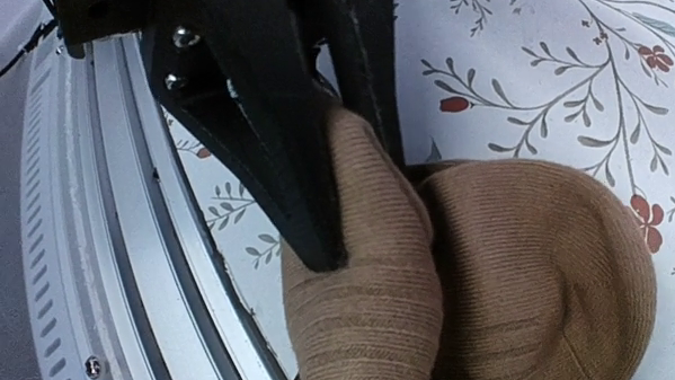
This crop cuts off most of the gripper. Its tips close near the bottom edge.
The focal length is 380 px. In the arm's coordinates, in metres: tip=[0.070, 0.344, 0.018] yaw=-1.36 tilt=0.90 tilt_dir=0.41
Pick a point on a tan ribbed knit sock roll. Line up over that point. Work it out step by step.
Tan ribbed knit sock roll: pixel (364, 323)
Going straight down, the gripper lands at: (367, 376)
Gap right in the image ~ 0.008 m
Gap up in the image ~ 0.013 m
Image right, in the arm's axes = (cos(yaw), sin(yaw)) = (cos(-1.36), sin(-1.36)) = (0.209, -0.978)
Image up, in the arm's axes = (-sin(yaw), cos(yaw)) = (0.978, 0.209)
Move = gap right * image right + gap up * image up = 0.008 * (0.209, -0.978) + 0.013 * (0.978, 0.209) = (0.014, -0.005) m
New position = tip + move = (0.070, 0.344) + (0.014, -0.005) = (0.084, 0.339) m
Length of the move = sqrt(0.014**2 + (-0.005)**2) = 0.015 m
Lined up before moving (within 0.02 m)? 0.015 < 0.02, so yes
